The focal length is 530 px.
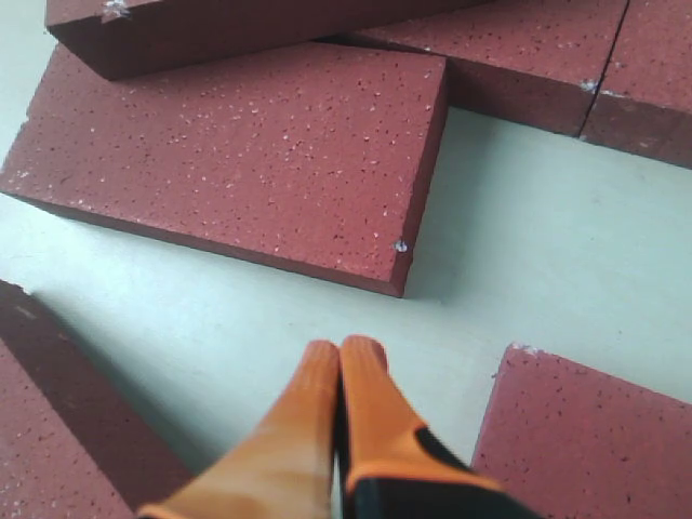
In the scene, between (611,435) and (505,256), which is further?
(505,256)

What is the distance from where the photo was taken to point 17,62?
1.309ft

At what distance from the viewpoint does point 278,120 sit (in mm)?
281

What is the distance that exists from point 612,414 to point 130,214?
24.6 centimetres

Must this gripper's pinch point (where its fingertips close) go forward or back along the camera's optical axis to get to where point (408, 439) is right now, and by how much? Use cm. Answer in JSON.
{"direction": "back", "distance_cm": 4.2}

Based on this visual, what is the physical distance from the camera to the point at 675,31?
0.247m

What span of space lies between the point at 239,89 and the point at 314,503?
262mm

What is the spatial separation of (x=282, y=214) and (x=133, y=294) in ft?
0.407

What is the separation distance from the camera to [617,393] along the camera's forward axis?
21.2 cm

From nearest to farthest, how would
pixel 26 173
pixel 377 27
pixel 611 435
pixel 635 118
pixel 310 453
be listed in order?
pixel 310 453
pixel 611 435
pixel 635 118
pixel 377 27
pixel 26 173

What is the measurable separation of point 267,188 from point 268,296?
69mm

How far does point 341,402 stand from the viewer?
3.90 inches

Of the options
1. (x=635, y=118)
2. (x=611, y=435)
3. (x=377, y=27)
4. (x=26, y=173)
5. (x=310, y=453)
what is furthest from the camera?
(x=26, y=173)

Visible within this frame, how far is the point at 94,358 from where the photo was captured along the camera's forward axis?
32.1cm

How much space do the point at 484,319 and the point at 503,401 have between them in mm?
64

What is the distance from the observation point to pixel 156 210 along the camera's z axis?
0.931ft

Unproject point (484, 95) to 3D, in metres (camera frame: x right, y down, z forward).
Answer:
(0.076, -0.076, 0.290)

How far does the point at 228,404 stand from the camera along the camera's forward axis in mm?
296

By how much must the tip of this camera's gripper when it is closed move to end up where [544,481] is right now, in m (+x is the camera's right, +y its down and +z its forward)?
(0.079, 0.064, 0.089)

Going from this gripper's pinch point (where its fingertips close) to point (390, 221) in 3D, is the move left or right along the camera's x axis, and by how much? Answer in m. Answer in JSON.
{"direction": "right", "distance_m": 0.023}

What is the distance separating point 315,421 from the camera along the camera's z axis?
0.271 ft

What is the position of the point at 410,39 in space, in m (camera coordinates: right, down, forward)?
(0.034, -0.102, 0.276)

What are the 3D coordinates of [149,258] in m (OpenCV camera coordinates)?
(-0.120, 0.014, 0.331)

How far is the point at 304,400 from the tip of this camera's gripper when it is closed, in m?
0.033

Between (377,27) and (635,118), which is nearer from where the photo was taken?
(635,118)

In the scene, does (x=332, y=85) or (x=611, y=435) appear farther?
(x=332, y=85)

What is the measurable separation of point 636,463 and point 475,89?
0.190 m
